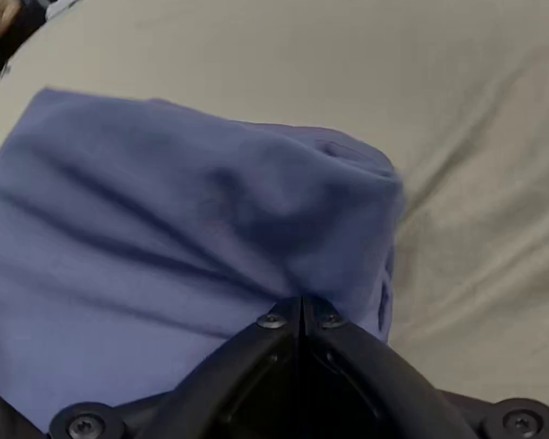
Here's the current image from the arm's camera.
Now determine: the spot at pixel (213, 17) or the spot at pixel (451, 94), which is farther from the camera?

the spot at pixel (213, 17)

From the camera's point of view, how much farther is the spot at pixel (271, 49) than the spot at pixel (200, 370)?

3.8 inches

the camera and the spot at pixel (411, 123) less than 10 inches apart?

yes

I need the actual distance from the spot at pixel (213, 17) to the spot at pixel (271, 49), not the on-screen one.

3.5 inches

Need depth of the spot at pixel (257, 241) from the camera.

4.6 inches

